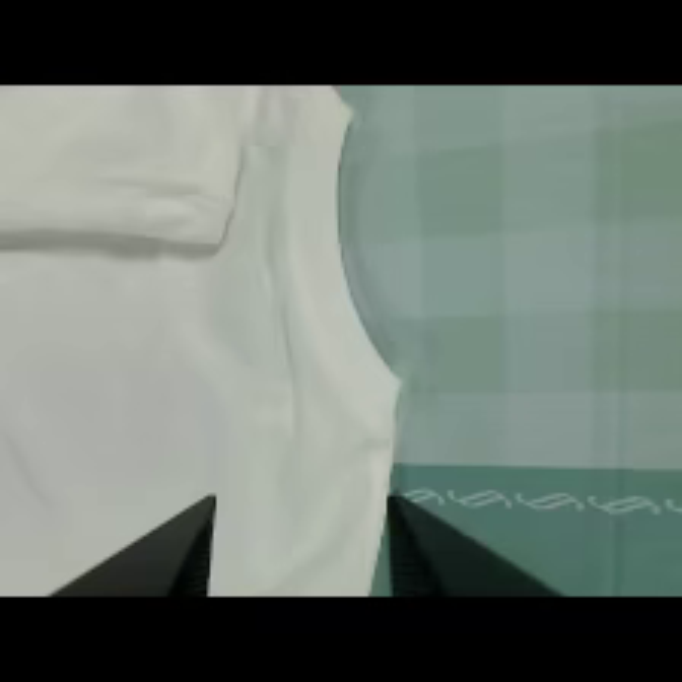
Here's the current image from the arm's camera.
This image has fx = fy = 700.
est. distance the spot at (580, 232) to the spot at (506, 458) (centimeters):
12
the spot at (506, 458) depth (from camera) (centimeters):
38
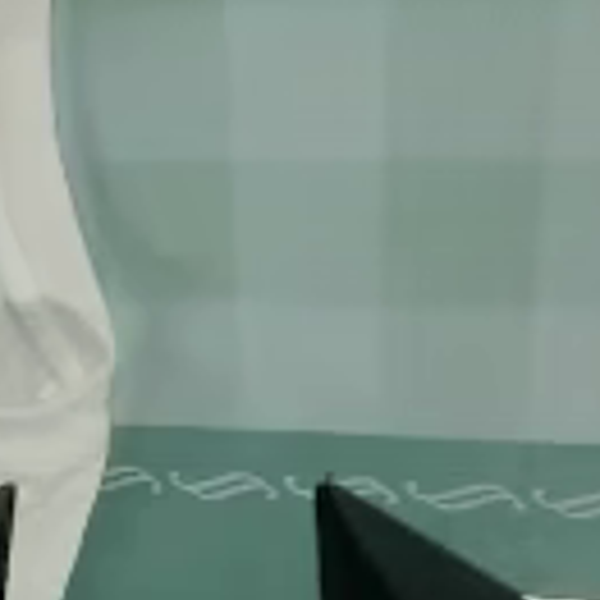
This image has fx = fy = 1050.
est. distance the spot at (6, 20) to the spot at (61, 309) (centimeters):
9
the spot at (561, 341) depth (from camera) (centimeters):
32
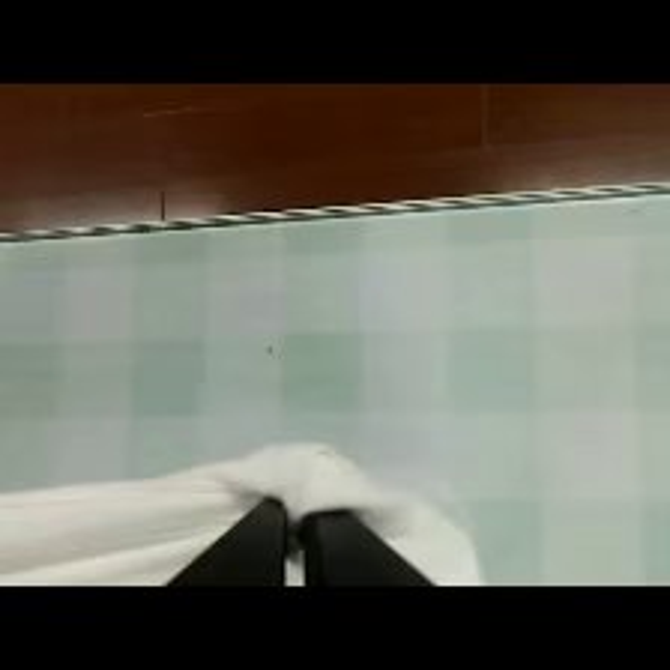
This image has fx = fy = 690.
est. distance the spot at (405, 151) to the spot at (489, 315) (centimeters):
10
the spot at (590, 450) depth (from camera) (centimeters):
31
